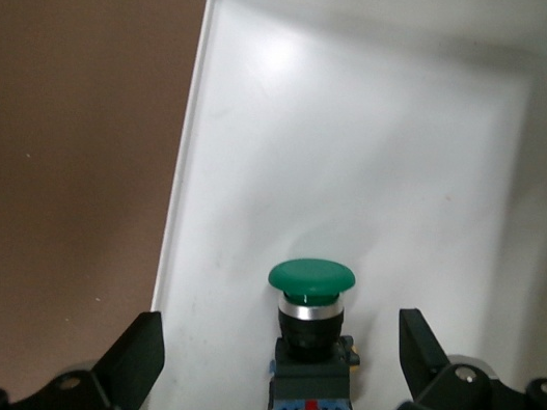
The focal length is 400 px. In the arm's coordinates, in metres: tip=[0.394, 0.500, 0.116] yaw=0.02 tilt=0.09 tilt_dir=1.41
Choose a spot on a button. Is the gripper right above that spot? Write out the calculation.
Button: at (310, 334)
Going straight down, the gripper lands at: (281, 314)
Gap right in the picture ≈ 0.012 m
Gap up in the picture ≈ -0.008 m
Picture right, in the arm's axes = (cos(yaw), sin(yaw)) = (cos(0.02), sin(0.02)) = (1.000, 0.020)
Picture up, in the arm's axes = (-sin(yaw), cos(yaw)) = (-0.020, 1.000)
Move = gap right × picture right + gap up × picture up = 0.012 × (1.000, 0.020) + (-0.008) × (-0.020, 1.000) = (0.012, -0.008) m
Goal = tip + move = (0.394, 0.500) + (0.012, -0.008) = (0.406, 0.492) m
Length of the move = √(0.012² + (-0.008)²) = 0.014 m
Lined up (within 0.02 m)? 0.014 < 0.02, so yes
